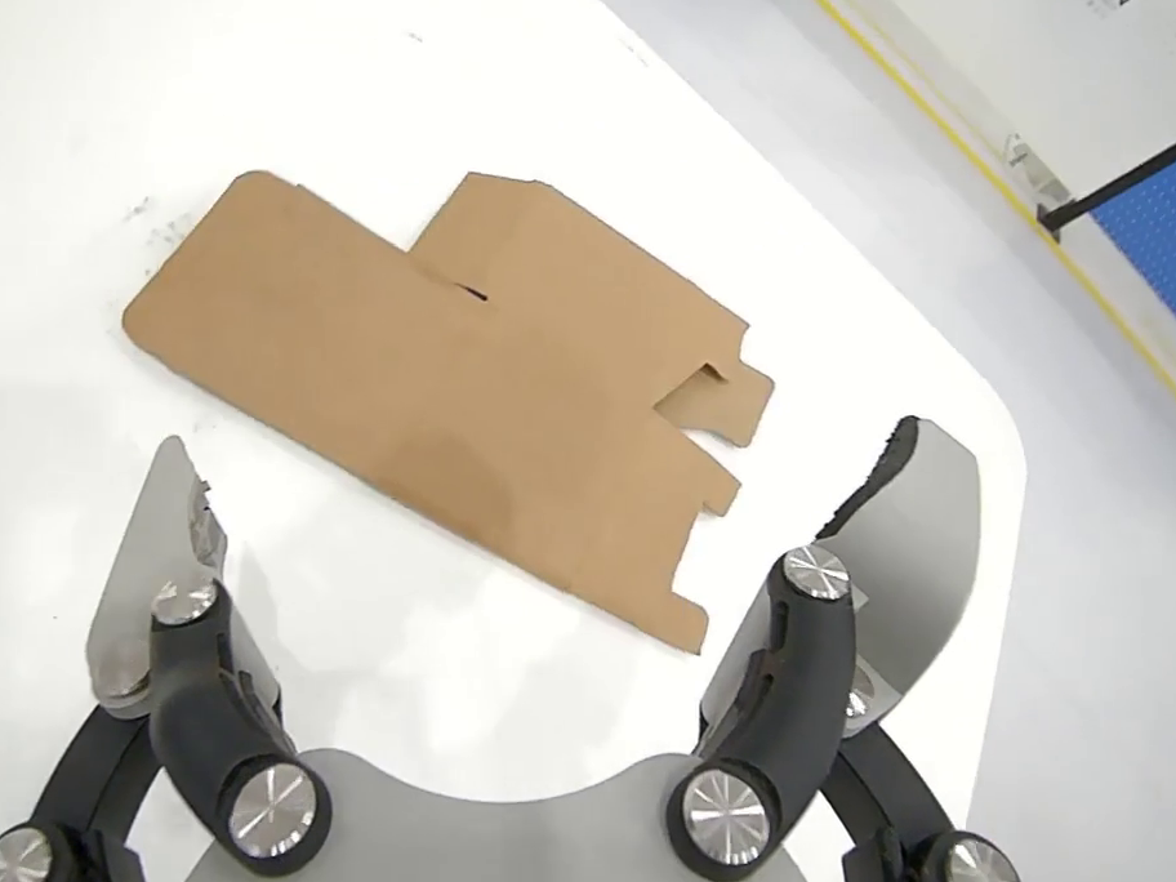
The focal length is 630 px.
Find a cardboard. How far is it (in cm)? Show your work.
Location: (503, 411)
Edges: (222, 197), (733, 496)
Apparent span = √((733 − 222)² + (496 − 197)²) = 592 px
Physical span ≈ 23.4 cm
Depth = focal length × physical span ÷ apparent span = 630 × 23.4 ÷ 592 = 24.9 cm
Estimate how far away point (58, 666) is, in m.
0.164
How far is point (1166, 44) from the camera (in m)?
1.735
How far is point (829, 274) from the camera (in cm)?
37.0
